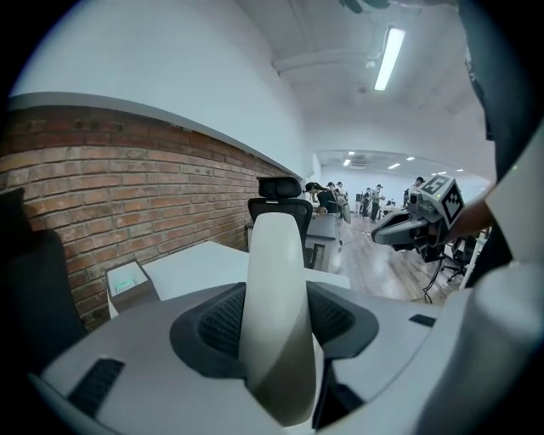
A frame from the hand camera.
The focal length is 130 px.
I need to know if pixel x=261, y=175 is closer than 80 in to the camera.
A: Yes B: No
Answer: A
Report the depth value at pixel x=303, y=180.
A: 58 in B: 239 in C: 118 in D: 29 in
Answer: C
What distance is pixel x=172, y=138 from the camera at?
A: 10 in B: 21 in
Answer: B
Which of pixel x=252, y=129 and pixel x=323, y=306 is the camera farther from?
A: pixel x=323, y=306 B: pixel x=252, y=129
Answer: B
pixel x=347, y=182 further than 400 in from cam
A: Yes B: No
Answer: B
